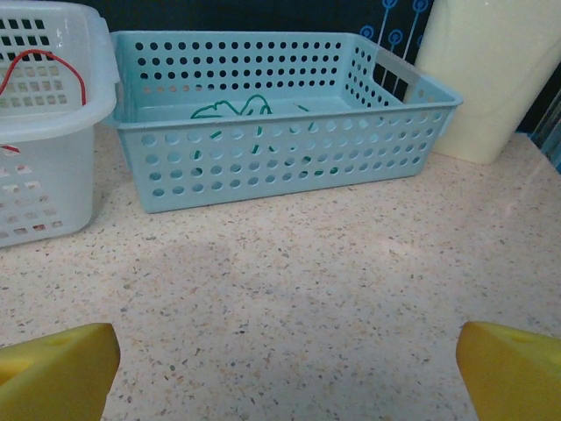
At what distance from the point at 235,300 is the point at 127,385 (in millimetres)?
76

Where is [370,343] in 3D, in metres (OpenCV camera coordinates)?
(0.054, 0.079, 0.210)

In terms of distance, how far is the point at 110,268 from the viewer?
0.232 m

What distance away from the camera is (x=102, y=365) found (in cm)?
8.7

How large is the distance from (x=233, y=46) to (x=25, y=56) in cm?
21.2

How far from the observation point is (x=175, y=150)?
0.237 metres

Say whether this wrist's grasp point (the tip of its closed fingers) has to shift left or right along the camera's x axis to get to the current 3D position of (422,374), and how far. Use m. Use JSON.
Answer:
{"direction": "right", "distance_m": 0.081}

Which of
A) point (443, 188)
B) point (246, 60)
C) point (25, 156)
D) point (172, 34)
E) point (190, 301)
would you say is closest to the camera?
point (25, 156)

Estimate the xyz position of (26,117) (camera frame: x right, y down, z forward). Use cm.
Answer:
(-26.4, -10.0, 35.1)

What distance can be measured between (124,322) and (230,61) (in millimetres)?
320

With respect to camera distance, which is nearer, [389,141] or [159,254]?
[159,254]

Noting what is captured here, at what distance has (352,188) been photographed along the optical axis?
1.074 feet

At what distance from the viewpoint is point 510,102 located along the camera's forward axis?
0.331m

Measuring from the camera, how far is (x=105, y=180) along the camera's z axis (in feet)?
0.990

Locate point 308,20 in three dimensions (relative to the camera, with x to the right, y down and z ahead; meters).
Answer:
(0.034, -0.249, 0.438)

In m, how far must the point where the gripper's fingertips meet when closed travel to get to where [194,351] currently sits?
0.123

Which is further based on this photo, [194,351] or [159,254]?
[159,254]

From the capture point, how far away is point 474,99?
0.337 metres

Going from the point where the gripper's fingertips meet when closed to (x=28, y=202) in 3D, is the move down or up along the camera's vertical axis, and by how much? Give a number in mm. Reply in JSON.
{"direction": "up", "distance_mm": 42}

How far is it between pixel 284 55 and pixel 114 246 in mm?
309

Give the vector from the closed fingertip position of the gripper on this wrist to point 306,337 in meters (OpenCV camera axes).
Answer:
(0.014, 0.040, 0.116)

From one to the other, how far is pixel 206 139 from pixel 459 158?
29.1cm

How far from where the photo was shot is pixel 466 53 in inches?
12.50

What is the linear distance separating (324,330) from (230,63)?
0.330 meters

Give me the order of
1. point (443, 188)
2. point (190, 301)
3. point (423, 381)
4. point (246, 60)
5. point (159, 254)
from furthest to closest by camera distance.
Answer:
point (246, 60) → point (443, 188) → point (159, 254) → point (190, 301) → point (423, 381)

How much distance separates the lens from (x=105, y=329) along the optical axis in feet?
0.293

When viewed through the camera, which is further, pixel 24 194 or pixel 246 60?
pixel 246 60
